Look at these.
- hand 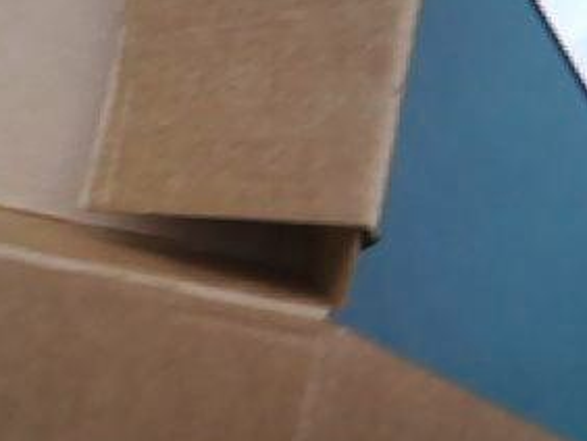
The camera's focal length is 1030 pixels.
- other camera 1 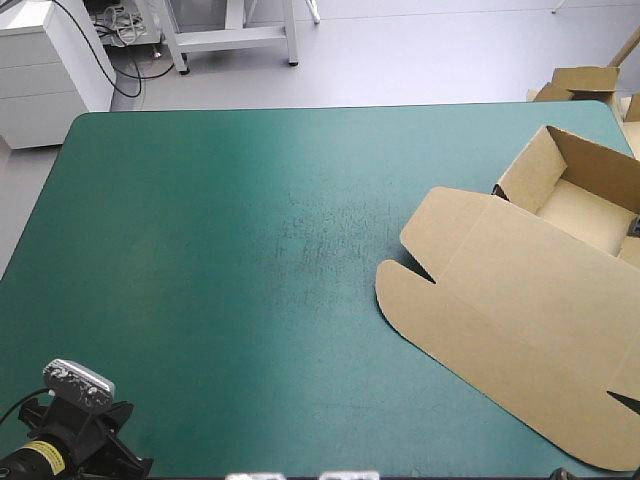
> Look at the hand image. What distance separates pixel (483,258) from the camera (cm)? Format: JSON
{"result_cm": 33.6}
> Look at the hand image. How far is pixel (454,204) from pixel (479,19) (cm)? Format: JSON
{"result_cm": 6.1}
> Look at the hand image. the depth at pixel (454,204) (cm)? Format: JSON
{"result_cm": 33.7}
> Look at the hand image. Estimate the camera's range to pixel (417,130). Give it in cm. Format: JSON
{"result_cm": 34.0}
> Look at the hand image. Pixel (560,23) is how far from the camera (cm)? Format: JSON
{"result_cm": 35.7}
